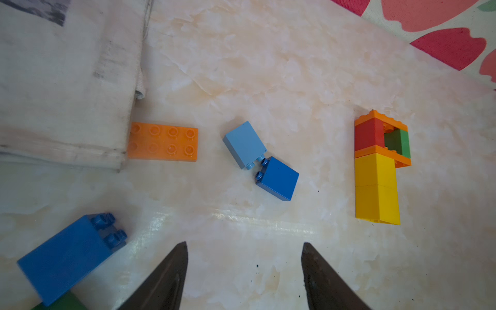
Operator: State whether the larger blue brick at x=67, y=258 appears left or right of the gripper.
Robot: It's left for the larger blue brick at x=67, y=258.
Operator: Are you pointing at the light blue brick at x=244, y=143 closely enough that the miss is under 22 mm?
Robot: Yes.
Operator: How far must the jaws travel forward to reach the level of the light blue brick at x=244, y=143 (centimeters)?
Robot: Around 10.9 cm to go.
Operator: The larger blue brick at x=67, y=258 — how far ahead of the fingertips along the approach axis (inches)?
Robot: 0.4 in ahead.
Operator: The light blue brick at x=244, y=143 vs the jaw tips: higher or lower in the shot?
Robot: The light blue brick at x=244, y=143 is higher in the shot.
